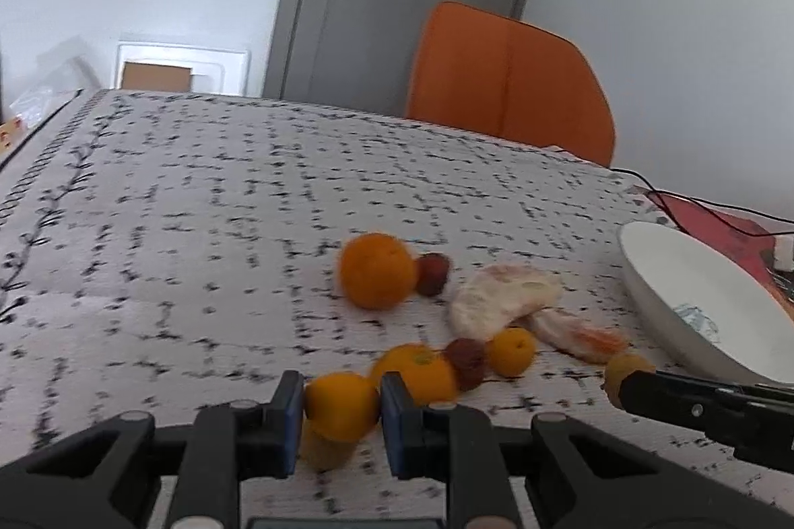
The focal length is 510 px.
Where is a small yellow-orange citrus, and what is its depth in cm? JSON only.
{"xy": [343, 412], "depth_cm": 13.0}
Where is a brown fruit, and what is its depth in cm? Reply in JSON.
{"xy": [323, 453], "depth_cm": 17.6}
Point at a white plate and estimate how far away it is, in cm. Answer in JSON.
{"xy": [687, 274], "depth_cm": 38.2}
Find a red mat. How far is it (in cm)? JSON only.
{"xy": [714, 220], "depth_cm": 64.7}
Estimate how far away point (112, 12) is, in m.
1.406
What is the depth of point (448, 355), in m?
0.229
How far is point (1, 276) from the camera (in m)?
0.219
